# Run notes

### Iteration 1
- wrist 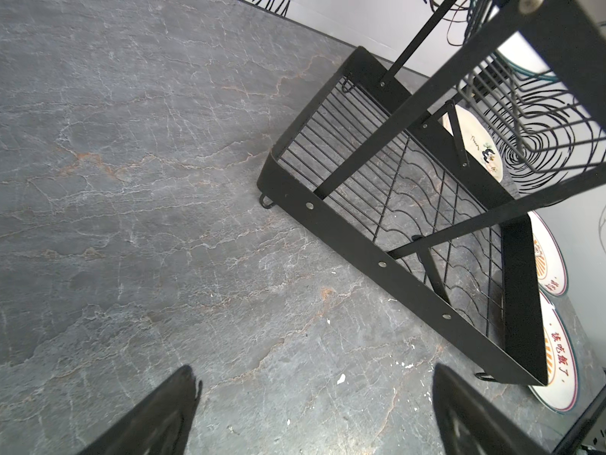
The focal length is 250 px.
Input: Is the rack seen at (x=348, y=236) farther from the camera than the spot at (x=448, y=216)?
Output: no

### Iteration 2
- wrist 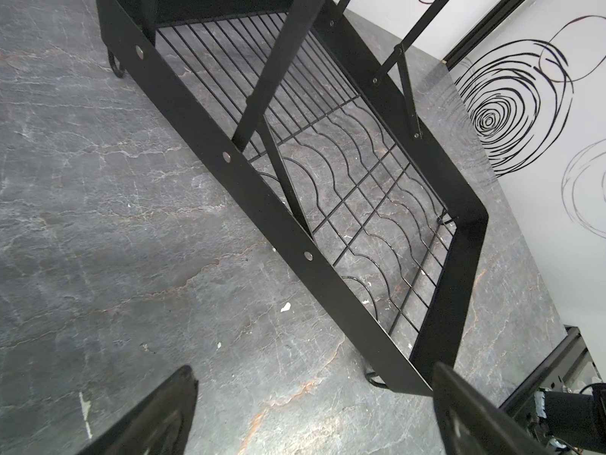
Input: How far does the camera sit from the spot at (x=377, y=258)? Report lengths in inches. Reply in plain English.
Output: Judging by eye, the spot at (x=377, y=258) is 12.4 inches from the camera.
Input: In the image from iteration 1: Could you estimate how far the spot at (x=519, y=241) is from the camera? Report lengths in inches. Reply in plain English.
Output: The camera sees the spot at (x=519, y=241) at a depth of 16.6 inches.
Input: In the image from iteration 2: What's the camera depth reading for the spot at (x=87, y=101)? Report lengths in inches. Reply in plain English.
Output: The depth of the spot at (x=87, y=101) is 8.8 inches.
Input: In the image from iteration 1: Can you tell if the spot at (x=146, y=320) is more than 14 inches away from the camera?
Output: no
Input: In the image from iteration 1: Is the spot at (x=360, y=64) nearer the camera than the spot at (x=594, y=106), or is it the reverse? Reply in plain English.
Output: Of the spot at (x=360, y=64) and the spot at (x=594, y=106), the camera is closer to the spot at (x=594, y=106).
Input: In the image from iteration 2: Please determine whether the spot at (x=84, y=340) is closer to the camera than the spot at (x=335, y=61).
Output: yes
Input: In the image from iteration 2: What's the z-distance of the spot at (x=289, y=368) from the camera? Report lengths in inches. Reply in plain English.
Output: The distance from the camera to the spot at (x=289, y=368) is 8.8 inches.
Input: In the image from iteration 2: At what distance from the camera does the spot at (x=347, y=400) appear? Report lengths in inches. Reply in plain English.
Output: The spot at (x=347, y=400) appears at a camera distance of 9.4 inches.
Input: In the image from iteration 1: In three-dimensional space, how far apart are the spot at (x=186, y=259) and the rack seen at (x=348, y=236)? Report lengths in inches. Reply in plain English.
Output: Taking depth into account, the spot at (x=186, y=259) and the rack seen at (x=348, y=236) are 6.1 inches apart.
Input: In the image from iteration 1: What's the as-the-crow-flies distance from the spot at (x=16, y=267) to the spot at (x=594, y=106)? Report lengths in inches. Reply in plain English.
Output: The segment joining the spot at (x=16, y=267) and the spot at (x=594, y=106) has a length of 14.1 inches.
